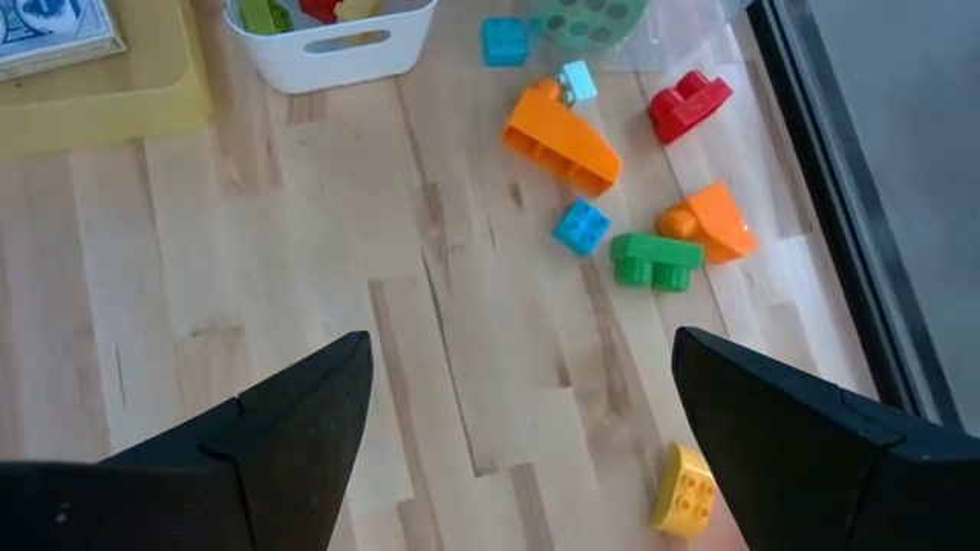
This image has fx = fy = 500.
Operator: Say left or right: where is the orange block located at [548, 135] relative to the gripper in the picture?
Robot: right
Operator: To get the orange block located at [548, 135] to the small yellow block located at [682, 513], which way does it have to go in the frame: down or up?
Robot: down
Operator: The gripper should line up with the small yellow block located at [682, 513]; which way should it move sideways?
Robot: right
